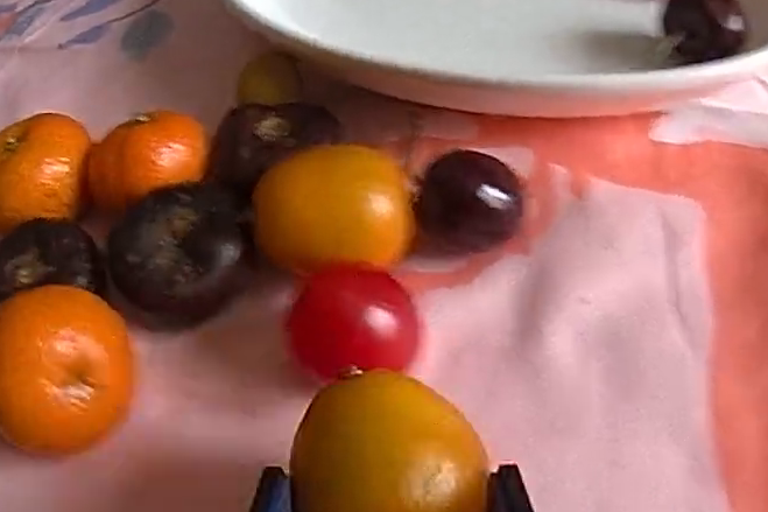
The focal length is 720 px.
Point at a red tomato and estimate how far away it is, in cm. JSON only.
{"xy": [351, 320], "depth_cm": 15.5}
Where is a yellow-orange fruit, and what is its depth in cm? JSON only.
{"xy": [389, 491], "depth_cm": 11.0}
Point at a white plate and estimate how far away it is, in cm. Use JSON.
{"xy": [358, 11], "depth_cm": 26.3}
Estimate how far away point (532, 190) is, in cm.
20.5
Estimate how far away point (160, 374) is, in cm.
17.9
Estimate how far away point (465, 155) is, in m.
0.181
